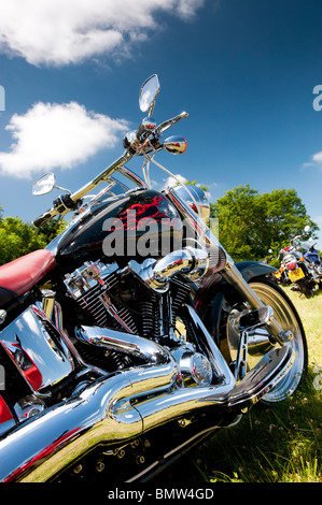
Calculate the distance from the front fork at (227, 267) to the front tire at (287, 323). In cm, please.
roughly 59 cm
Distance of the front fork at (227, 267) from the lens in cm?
roughly 168 cm
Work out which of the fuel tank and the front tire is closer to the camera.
the fuel tank
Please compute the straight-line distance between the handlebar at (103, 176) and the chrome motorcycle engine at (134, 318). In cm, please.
roughly 54 cm
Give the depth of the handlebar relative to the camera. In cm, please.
roughly 160 cm
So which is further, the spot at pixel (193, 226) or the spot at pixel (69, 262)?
the spot at pixel (193, 226)
